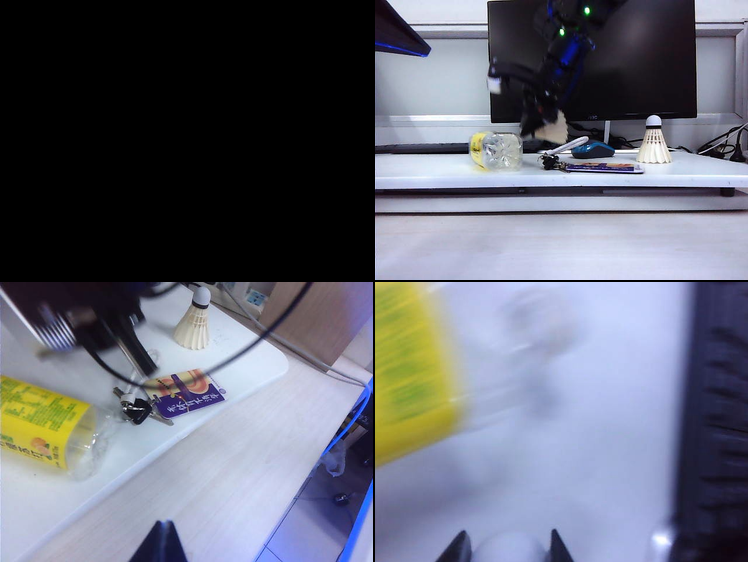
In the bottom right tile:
Query: Does aligning the hand with the keyboard near (728, 417) involve moving right?
Result: yes
Query: How far must you still advance to be level with the keyboard near (728, 417)?
Result: around 140 millimetres
